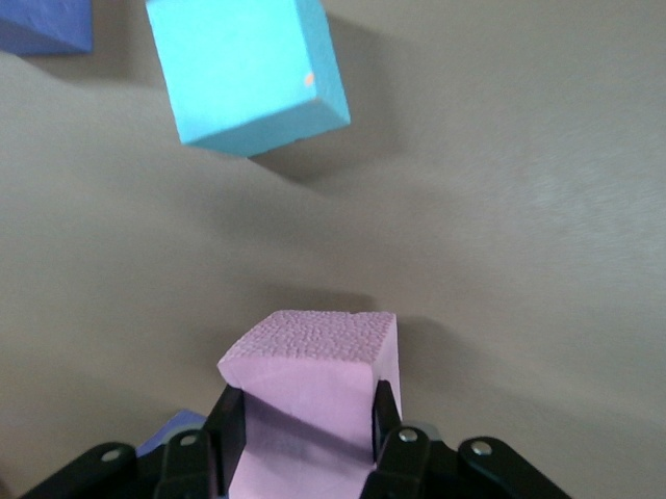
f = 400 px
- How far back from the lens is point 549,129 (inches)? Return JSON.
- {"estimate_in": 7.2}
- I need to know which of point 308,417 and point 445,321 is farther from the camera. Return JSON.
- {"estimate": "point 445,321"}
- Find the difference in distance from the camera, point 617,367 versus the pink block at pixel 308,400. (Unit: inches) Return JSON.
- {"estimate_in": 2.0}
- Of point 339,361 and point 474,265, which sits deeper in the scene? Return JSON.
- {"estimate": "point 474,265"}
- What's the range from the camera to point 578,99 (inches)? Return JSON.
- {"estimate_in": 7.1}
- what is distance between point 339,361 and the pink block at pixel 308,400
(Unit: inches) Return JSON.
- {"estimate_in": 0.7}
